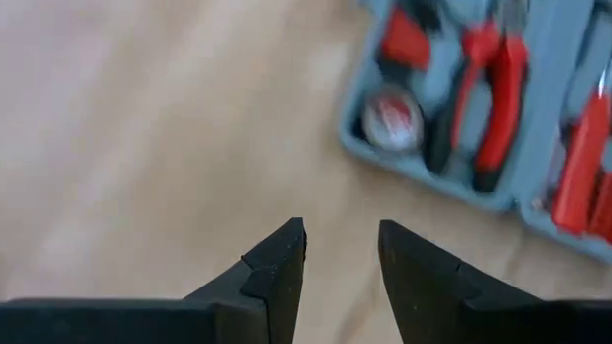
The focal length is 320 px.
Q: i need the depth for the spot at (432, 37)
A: 20.6 cm
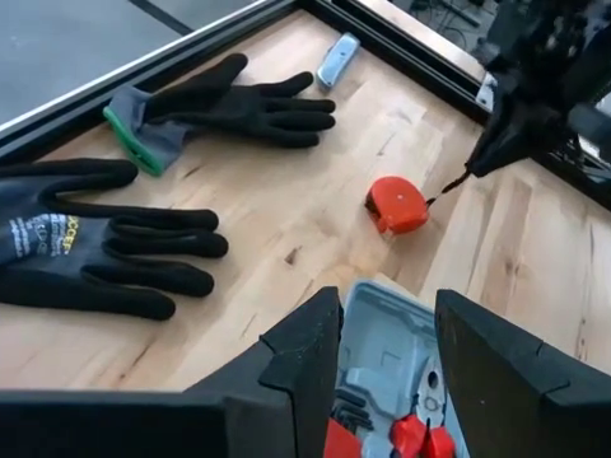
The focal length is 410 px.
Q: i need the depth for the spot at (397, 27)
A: 61.5 cm
